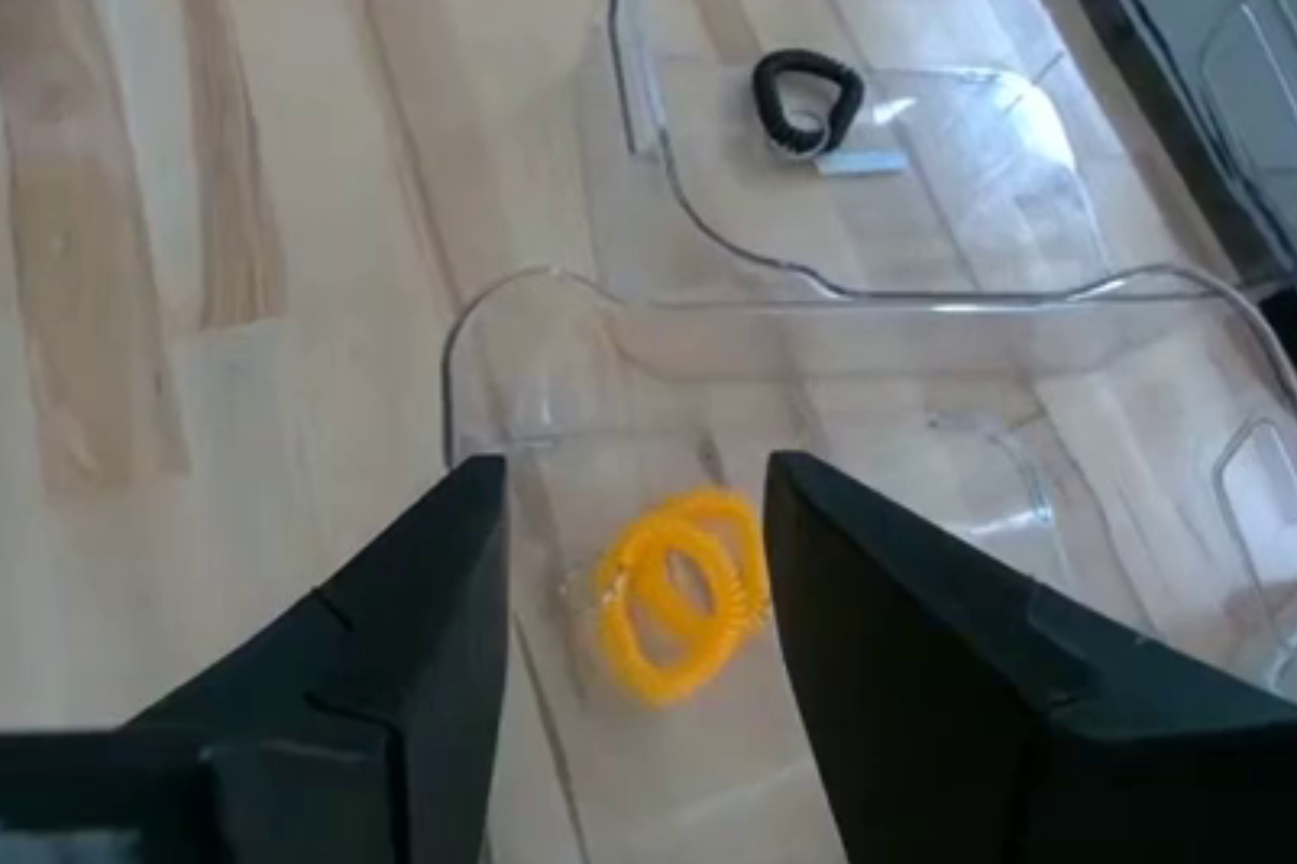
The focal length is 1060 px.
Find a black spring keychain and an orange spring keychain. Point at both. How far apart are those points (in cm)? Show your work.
Black spring keychain: at (803, 144), depth ~ 43.4 cm
Orange spring keychain: at (709, 629), depth ~ 33.4 cm
Offset across the image ~ 18.0 cm
Depth offset = 43.4 - 33.4 = 10.0 cm
Distance = sqrt(offset across the image**2 + depth offset**2) = sqrt(18.0**2 + 10.0**2) = 20.6 cm
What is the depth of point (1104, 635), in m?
0.07
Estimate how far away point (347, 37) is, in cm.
41.8
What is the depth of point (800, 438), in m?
0.39
